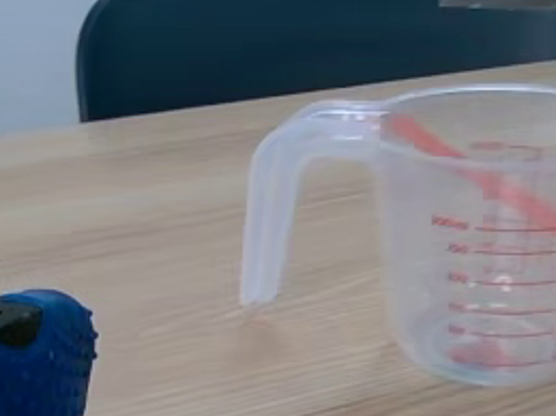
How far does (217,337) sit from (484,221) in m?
0.13

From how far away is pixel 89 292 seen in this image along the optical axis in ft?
1.24

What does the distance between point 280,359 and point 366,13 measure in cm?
51.7

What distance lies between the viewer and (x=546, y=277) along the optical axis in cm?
26.0

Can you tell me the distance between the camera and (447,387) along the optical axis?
0.949 ft

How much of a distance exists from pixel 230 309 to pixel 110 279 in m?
0.07

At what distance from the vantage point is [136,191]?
0.49 m

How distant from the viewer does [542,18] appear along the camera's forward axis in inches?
30.17

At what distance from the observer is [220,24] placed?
29.04 inches

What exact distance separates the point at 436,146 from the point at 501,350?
0.08m

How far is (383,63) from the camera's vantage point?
2.516 feet

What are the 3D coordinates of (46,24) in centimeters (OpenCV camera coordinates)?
(-43.0, -33.6, 169.6)

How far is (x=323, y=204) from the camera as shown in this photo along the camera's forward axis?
1.508ft

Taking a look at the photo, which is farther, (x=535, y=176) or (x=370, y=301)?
(x=370, y=301)

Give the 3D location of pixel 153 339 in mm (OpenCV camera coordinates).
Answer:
(-49, 52, 335)

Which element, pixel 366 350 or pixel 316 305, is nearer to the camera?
pixel 366 350

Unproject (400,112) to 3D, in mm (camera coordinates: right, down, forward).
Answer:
(44, -33, 307)

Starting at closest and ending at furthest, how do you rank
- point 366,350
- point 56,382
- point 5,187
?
point 56,382, point 366,350, point 5,187

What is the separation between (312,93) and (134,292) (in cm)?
34.6

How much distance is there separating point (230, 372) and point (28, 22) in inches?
58.88

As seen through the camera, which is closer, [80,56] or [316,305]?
[316,305]

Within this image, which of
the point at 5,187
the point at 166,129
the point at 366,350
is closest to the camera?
the point at 366,350

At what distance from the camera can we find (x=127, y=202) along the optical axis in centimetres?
47.9
